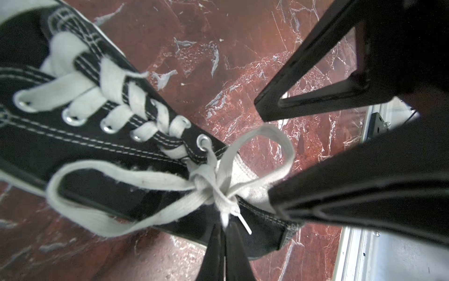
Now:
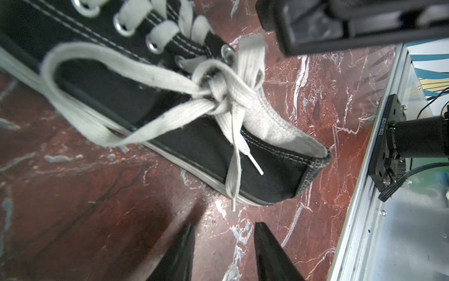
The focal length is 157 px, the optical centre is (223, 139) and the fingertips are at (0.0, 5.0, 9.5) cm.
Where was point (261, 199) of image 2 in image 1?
[249, 256]
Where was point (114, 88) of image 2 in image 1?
[107, 188]
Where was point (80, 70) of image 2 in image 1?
[78, 178]
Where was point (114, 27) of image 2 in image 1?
[101, 129]
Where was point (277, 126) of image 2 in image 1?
[257, 186]
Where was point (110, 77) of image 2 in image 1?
[104, 179]
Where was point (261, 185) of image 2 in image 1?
[248, 241]
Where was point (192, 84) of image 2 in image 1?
[178, 179]
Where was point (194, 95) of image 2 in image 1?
[181, 191]
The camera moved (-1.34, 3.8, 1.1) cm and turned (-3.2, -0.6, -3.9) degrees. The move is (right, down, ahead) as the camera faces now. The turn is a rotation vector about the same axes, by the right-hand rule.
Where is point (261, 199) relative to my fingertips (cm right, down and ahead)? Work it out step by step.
Match in image 1: (249, 256)
Lens distortion: small, but non-square pixels can throw off triangulation
Estimated depth ~ 11.5 cm
Right of the camera ~ 2.7 cm
Down from the camera ~ 4.1 cm
Offset = (right, down, depth) - fingertips = (2.7, 4.1, 11.5) - (0.0, 5.0, 9.5) = (2.7, -0.9, 2.0) cm
Between the fingers? no
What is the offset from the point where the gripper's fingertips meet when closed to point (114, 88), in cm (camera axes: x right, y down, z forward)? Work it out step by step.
Match in image 1: (107, 188)
Lens distortion: small, but non-square pixels can throw off triangulation
Estimated depth ~ 8.1 cm
Right of the camera = (x - centre x) * depth / focal length = (114 - 223) * 8.1 / 157 = -5.6 cm
Down from the camera = (y - centre y) * depth / focal length = (88 - 139) * 8.1 / 157 = -2.6 cm
Offset = (right, down, depth) - fingertips = (-5.6, -2.6, 8.1) - (0.0, 5.0, 9.5) = (-5.6, -7.6, -1.4) cm
Between the fingers? no
